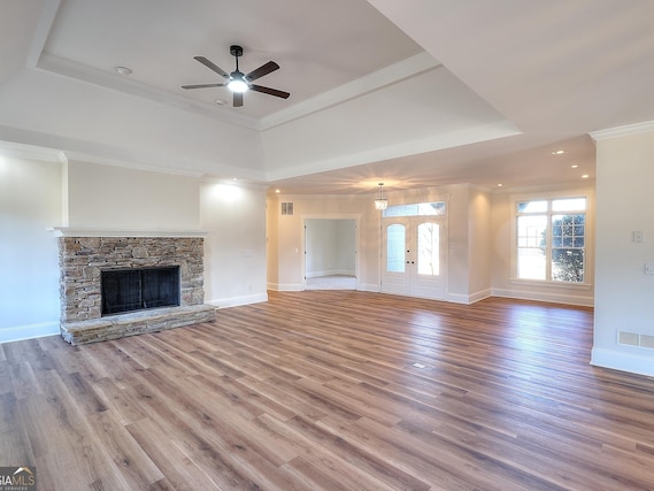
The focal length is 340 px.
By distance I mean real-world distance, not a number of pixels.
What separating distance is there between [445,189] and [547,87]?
5.37 m

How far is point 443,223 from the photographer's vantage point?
8144mm

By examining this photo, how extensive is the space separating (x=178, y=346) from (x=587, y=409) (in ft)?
15.3

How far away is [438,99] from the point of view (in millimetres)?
4061

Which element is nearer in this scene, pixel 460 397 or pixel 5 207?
pixel 460 397

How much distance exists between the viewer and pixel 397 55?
3722 millimetres

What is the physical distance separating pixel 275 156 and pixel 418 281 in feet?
15.5

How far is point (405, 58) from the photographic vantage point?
12.4 ft

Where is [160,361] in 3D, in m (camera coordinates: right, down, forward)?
(-2.02, 1.41, 4.10)

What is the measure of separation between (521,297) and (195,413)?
797cm

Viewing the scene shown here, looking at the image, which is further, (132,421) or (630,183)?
(630,183)

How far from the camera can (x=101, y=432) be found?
2585mm

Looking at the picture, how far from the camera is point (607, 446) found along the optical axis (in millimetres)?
2363

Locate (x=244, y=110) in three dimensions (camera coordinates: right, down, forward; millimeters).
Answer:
(-1318, -2151, 5392)

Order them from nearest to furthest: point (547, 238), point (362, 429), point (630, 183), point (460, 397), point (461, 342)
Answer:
point (362, 429) → point (460, 397) → point (630, 183) → point (461, 342) → point (547, 238)

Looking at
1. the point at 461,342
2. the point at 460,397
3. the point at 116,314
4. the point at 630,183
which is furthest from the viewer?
the point at 116,314

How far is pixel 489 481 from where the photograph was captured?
79.9 inches

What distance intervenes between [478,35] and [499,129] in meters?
2.35

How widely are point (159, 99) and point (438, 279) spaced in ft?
22.3

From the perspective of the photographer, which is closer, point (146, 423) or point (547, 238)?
point (146, 423)

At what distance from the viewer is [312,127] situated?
213 inches

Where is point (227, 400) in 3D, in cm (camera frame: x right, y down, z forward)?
(-92, 142, 310)

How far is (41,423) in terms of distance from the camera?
2.72 meters
